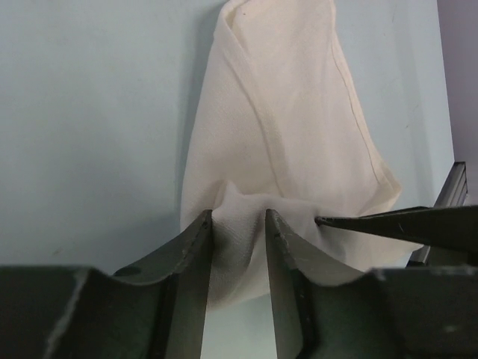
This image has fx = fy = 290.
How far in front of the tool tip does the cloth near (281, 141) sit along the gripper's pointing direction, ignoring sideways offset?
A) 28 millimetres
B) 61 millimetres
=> B)
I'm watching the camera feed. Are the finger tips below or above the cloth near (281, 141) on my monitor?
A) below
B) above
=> A)
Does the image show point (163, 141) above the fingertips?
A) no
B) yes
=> B)
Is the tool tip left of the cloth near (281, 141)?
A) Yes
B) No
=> A)
